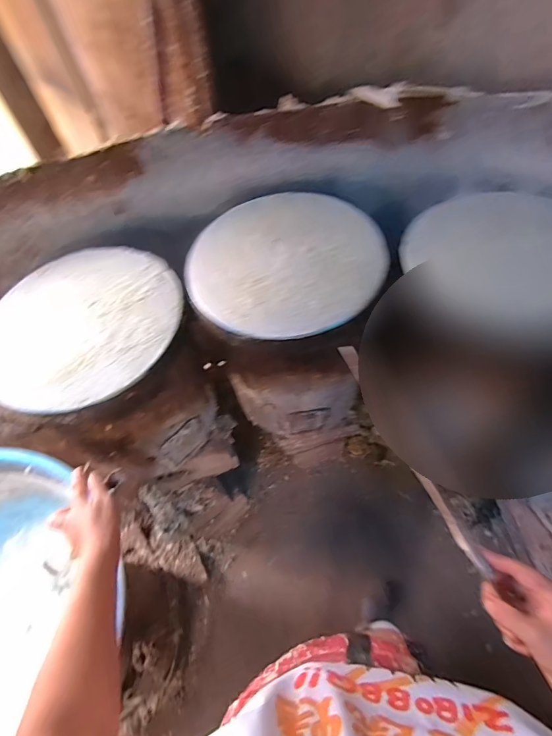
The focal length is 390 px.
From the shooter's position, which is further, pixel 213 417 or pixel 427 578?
pixel 427 578

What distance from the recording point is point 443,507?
0.435m

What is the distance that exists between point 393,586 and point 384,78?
1563 mm

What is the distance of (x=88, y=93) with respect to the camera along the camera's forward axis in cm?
137.3

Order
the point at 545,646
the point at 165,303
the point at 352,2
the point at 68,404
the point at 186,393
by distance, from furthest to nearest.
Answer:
the point at 352,2
the point at 186,393
the point at 165,303
the point at 68,404
the point at 545,646

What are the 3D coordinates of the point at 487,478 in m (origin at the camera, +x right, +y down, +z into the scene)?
(0.610, 0.318, 1.116)

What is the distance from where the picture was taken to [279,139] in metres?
0.853

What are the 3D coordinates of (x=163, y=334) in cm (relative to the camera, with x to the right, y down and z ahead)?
(-19.8, -6.0, 68.5)

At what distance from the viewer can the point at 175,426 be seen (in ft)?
2.744

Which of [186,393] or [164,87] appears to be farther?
[164,87]

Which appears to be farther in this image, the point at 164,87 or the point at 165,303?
the point at 164,87

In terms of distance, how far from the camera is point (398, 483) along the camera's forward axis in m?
1.332

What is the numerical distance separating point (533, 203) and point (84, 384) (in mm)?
901

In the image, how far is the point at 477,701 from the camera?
0.939 feet

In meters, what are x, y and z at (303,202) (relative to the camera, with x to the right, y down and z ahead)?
(0.059, -0.349, 0.816)

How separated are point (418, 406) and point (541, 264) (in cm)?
58.9

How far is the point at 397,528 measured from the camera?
4.346 ft

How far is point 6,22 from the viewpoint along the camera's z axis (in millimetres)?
1506

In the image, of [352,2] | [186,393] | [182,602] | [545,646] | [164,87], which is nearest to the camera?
[545,646]

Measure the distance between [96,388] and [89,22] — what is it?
3.641 ft

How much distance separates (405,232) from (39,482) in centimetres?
85.6

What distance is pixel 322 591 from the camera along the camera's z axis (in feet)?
4.007

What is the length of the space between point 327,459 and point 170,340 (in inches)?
35.43
